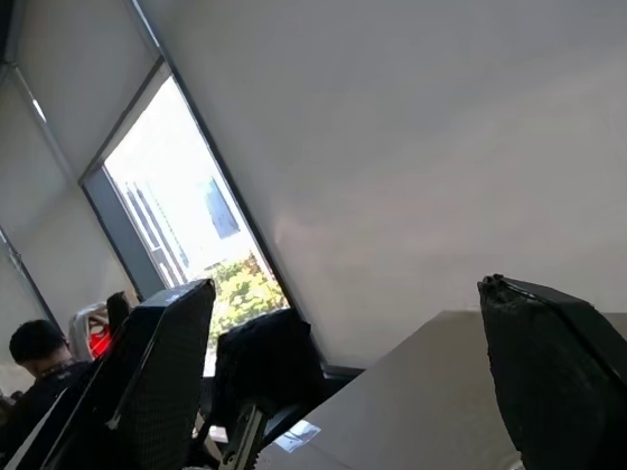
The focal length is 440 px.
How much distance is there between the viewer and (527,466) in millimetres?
87

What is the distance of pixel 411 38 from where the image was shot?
841mm

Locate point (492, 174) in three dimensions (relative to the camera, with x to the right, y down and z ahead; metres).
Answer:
(0.337, -0.116, 0.851)

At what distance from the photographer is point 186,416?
81 mm

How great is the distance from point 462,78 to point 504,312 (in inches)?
32.10

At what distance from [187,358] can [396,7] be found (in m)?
0.893

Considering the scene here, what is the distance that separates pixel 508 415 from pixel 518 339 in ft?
0.061

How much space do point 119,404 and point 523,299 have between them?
0.071 metres

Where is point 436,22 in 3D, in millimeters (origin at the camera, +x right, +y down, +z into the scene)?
(220, -381, 805)

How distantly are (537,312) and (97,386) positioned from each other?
0.240 ft

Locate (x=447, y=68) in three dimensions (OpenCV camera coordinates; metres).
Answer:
(0.245, -0.305, 0.823)

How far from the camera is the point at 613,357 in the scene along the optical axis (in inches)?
2.67

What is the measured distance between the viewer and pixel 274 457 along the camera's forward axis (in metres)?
0.682

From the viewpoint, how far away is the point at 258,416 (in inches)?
8.86

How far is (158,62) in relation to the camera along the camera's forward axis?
1.384 metres

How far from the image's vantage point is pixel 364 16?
2.895ft

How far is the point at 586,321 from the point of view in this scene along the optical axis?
0.074m
